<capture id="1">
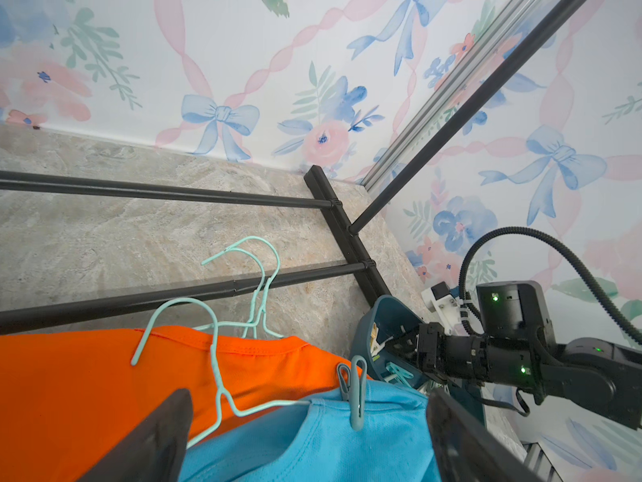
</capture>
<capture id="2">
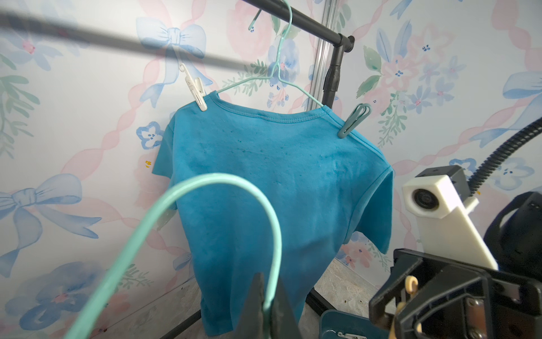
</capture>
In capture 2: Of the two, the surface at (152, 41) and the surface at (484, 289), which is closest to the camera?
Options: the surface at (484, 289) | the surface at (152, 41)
the surface at (484, 289)

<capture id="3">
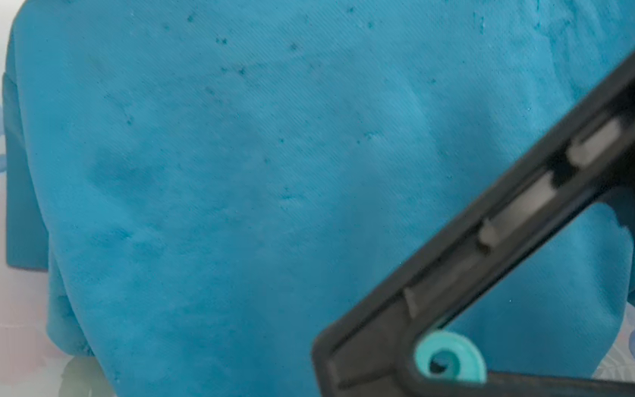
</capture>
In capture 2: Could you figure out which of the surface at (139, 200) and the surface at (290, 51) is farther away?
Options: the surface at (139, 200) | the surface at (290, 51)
the surface at (290, 51)

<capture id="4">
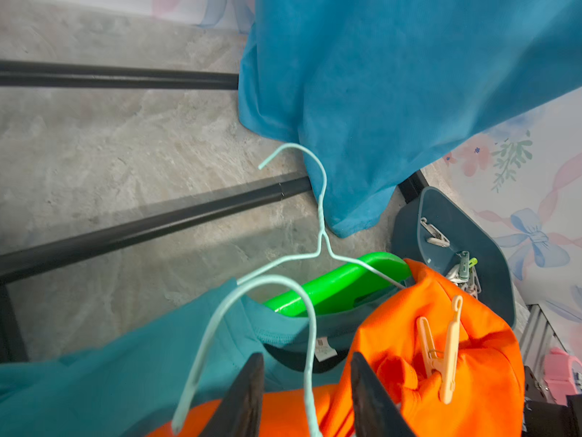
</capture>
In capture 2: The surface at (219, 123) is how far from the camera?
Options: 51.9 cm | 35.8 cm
35.8 cm

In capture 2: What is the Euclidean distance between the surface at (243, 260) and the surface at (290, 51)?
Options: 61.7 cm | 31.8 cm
61.7 cm

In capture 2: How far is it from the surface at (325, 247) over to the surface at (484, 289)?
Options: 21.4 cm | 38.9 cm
21.4 cm

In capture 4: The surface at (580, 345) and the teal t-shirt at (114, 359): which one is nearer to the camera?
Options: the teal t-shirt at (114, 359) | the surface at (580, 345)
the teal t-shirt at (114, 359)

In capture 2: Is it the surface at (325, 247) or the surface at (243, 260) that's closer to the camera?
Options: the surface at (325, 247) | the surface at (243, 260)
the surface at (325, 247)

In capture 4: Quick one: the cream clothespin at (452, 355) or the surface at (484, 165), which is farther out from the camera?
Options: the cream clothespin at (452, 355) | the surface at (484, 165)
the surface at (484, 165)

